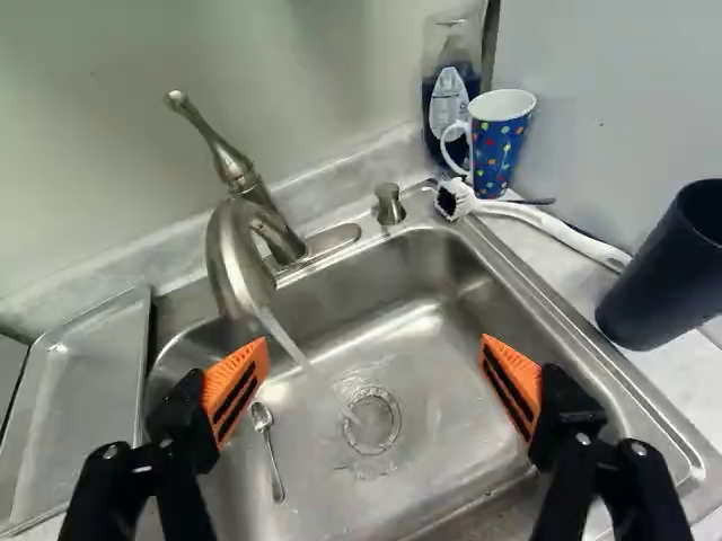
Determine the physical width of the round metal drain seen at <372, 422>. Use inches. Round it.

4

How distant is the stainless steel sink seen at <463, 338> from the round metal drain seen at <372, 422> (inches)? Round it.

9

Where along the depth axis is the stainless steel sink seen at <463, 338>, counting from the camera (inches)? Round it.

21

